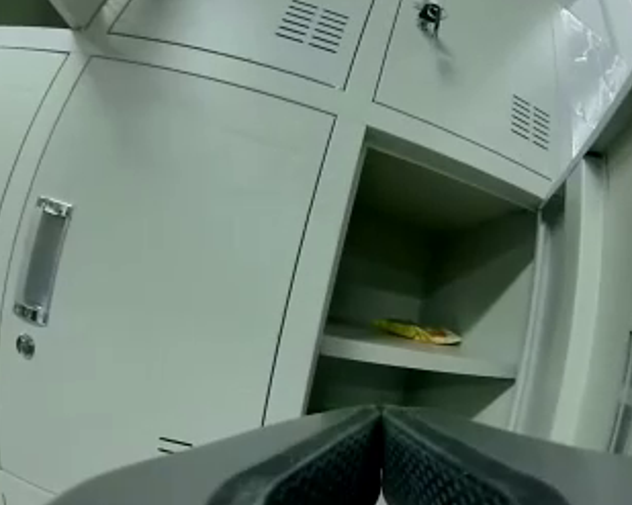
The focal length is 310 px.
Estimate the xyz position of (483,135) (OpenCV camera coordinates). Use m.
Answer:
(0.187, -0.135, 0.305)

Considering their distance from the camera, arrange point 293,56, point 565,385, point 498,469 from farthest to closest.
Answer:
point 293,56 → point 565,385 → point 498,469

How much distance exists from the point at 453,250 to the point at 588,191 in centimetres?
36.2

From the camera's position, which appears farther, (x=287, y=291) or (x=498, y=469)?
(x=287, y=291)

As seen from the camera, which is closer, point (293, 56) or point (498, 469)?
point (498, 469)

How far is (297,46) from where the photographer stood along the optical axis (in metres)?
0.288

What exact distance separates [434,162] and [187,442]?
1.175 ft

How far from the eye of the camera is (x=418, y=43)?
1.009 feet

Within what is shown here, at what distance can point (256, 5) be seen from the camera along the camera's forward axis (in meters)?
0.287

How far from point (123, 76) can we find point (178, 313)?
0.231m

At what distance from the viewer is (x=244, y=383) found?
0.249m

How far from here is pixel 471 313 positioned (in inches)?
19.25

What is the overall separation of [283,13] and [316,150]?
17.0cm

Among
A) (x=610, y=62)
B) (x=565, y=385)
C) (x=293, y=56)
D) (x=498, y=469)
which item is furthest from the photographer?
(x=610, y=62)

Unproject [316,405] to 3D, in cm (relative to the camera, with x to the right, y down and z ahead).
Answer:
(-0.8, 34.2, 65.3)

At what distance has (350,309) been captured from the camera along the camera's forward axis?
0.675m

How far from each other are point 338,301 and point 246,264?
0.438 meters

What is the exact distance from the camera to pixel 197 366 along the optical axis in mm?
246

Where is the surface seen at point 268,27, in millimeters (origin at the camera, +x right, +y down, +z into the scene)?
(-57, -234, 286)

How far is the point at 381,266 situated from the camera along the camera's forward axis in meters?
0.694

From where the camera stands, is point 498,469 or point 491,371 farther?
point 491,371

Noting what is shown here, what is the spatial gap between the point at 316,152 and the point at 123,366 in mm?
250

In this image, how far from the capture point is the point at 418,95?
299 millimetres
